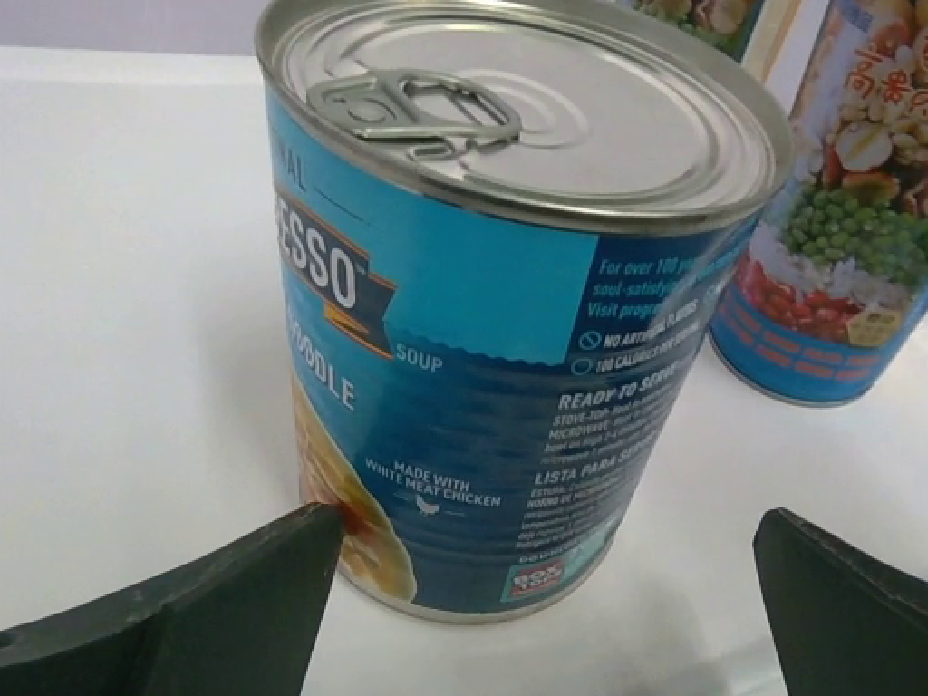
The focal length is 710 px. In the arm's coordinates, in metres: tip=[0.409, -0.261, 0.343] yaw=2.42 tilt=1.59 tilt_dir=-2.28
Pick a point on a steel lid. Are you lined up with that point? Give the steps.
Steel lid: at (571, 111)
Where the gripper would land if lowered vertically: (539, 525)
Gap right in the image ≈ -0.012 m, ignoring height (the point only appears right of the landing spot because of the viewpoint)
Gap up in the image ≈ 0.029 m
Image right, in the arm's axes = (cos(yaw), sin(yaw)) = (cos(2.42), sin(2.42)) = (-0.751, 0.661)
Image up, in the arm's axes = (-sin(yaw), cos(yaw)) = (-0.661, -0.751)
Move = gap right × image right + gap up × image up = -0.012 × (-0.751, 0.661) + 0.029 × (-0.661, -0.751) = (-0.010, -0.030) m
Goal = tip + move = (0.409, -0.261) + (-0.010, -0.030) = (0.399, -0.291) m
Length of the move = √((-0.010)² + (-0.030)²) = 0.032 m
Lined up (within 0.02 m)? 0.032 ≥ 0.02, so no
